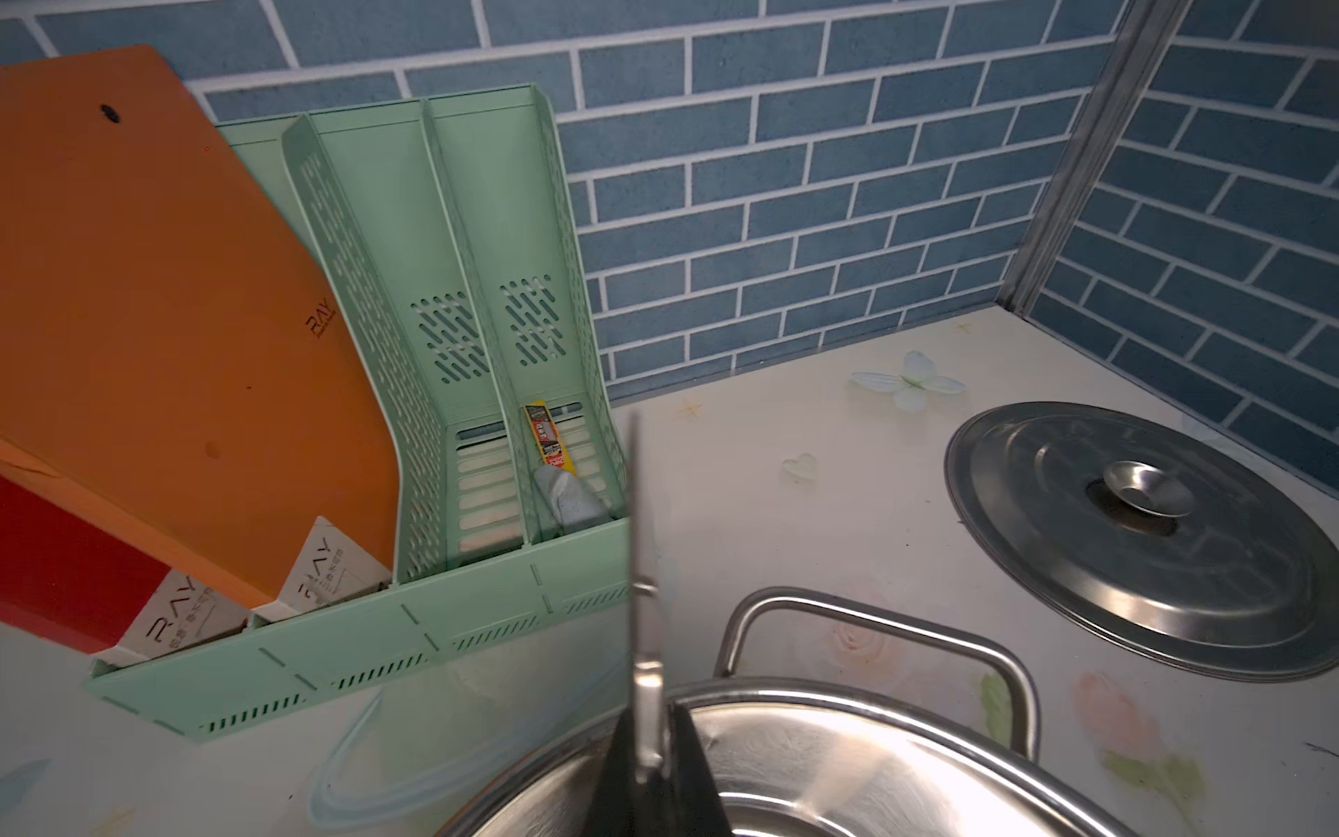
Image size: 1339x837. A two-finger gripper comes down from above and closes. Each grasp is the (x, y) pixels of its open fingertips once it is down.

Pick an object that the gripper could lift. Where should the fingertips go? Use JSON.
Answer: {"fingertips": [[880, 708], [902, 624]]}

